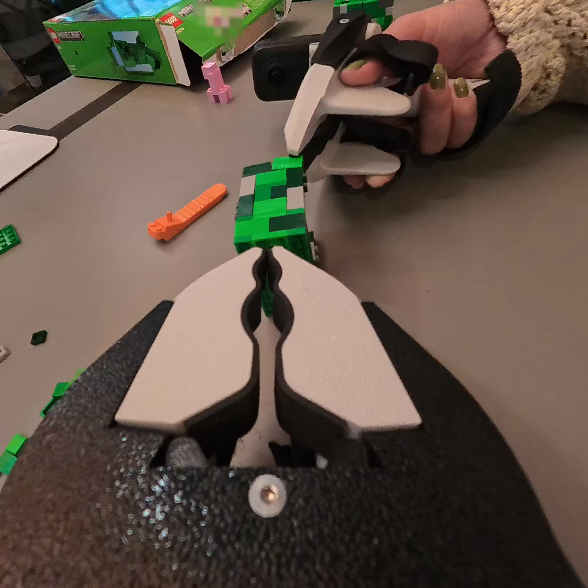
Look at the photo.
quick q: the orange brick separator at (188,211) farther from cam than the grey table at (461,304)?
Yep.
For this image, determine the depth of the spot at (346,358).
8.1 cm.
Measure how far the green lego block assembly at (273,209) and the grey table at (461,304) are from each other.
11.4 cm.
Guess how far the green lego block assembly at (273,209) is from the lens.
14.3 cm.
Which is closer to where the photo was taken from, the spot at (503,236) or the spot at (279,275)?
The spot at (279,275).
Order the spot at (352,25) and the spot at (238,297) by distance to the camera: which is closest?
The spot at (238,297).
